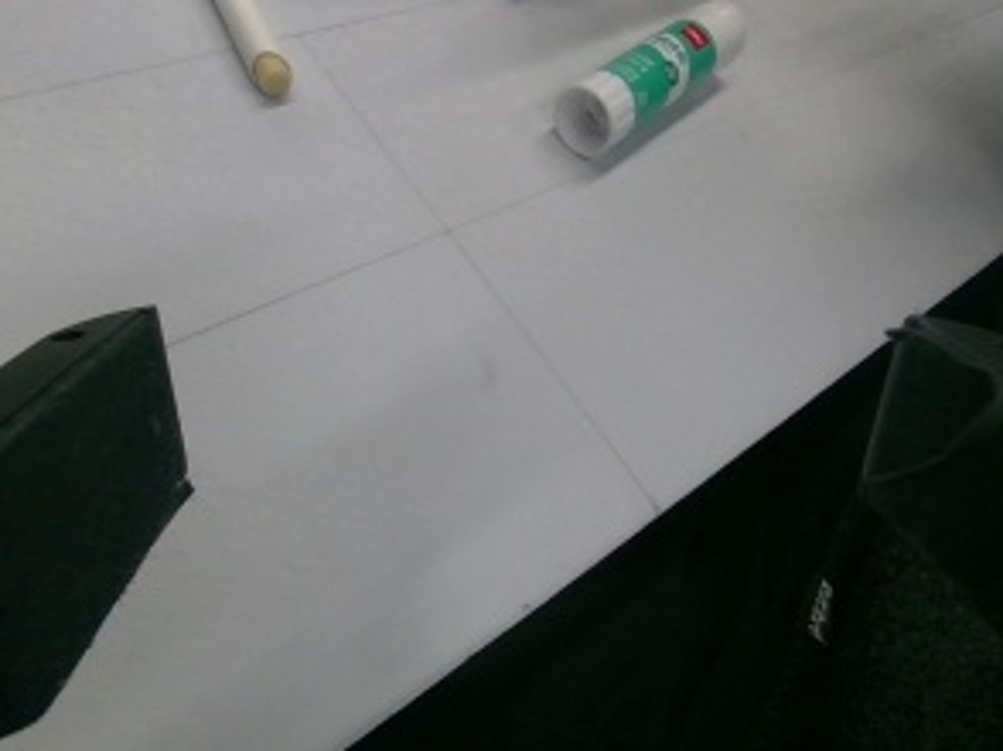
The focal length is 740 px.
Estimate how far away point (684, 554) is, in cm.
23.4
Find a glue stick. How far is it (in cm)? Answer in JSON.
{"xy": [646, 76], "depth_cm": 25.7}
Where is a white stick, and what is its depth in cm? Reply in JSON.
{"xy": [254, 42], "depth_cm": 23.2}
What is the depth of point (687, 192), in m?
0.273
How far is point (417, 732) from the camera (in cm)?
17.5
